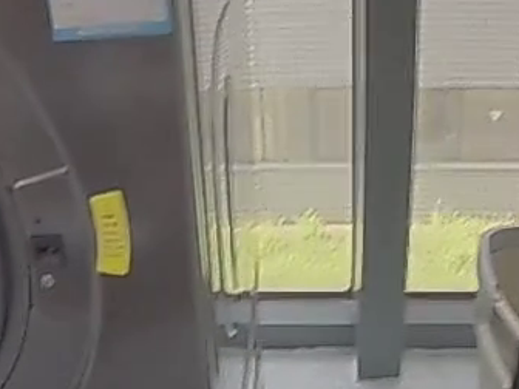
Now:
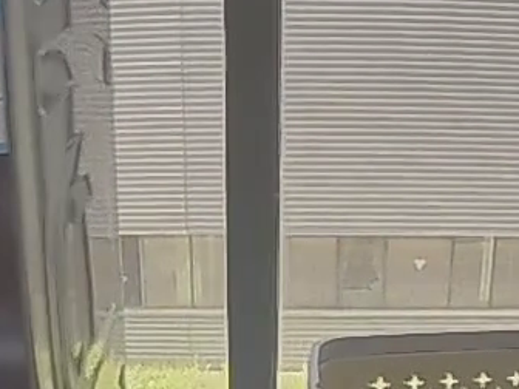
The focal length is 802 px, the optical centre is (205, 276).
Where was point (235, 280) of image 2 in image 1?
[370, 156]
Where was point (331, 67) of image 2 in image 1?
out of view
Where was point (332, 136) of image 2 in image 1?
out of view
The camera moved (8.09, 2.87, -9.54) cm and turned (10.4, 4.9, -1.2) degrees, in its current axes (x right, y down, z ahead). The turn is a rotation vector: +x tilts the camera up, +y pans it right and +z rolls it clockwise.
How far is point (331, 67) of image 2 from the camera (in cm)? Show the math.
Match in image 1: out of view, so can't triangulate
Depth by eye: about 115.3 cm
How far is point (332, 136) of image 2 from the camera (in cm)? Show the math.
Match in image 1: out of view, so can't triangulate
Depth by eye: about 118.7 cm
